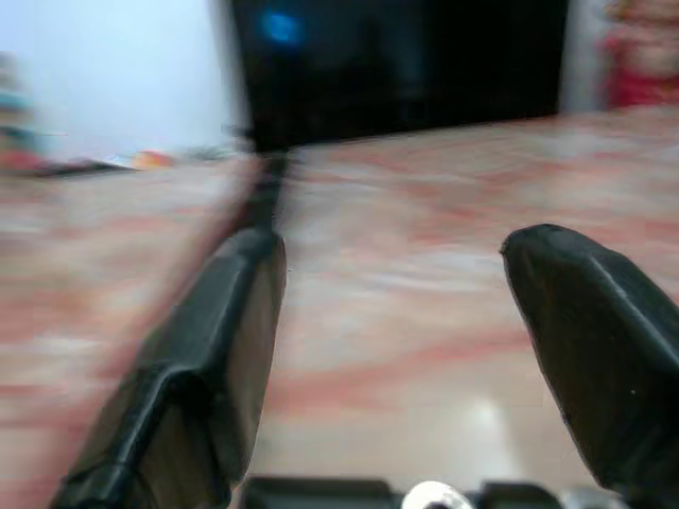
1. what is distance of the surface at [499, 491] to the camera
6.3 centimeters
2. distance from the surface at [412, 326] to the surface at [500, 139]?
70.5 centimeters
3. Out of the surface at [558, 323] and the surface at [412, 326], which one is the farther away?
The surface at [412, 326]
